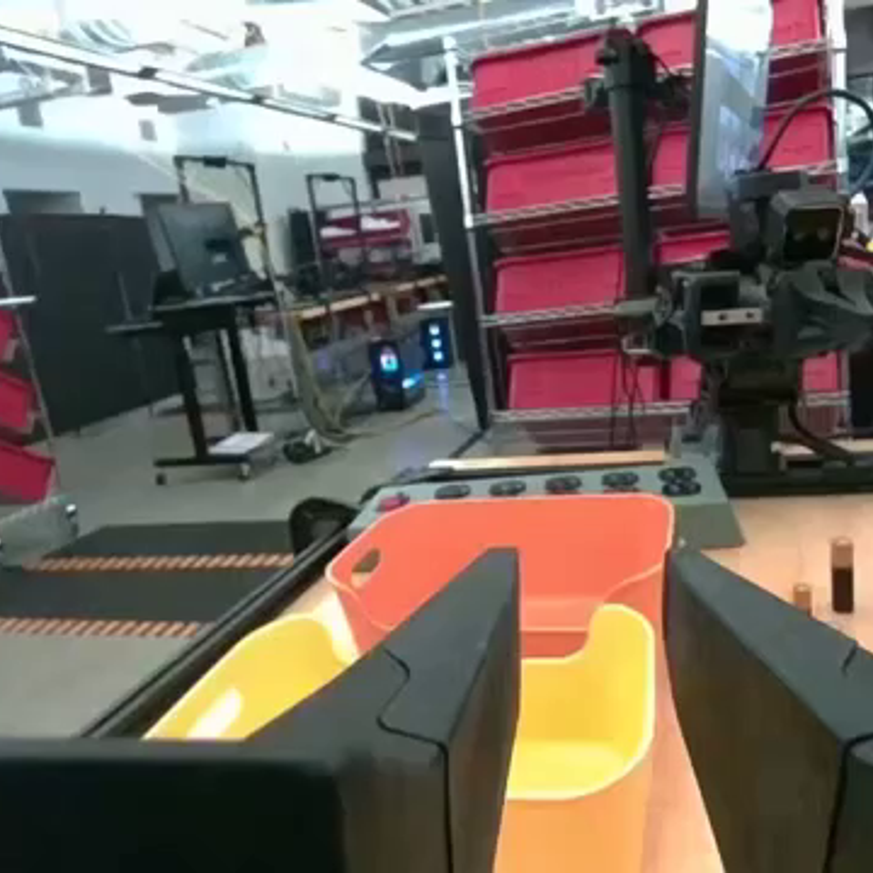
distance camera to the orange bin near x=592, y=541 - 54.8cm
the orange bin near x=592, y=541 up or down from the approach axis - down
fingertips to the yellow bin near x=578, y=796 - 17.4cm
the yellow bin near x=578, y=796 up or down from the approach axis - down
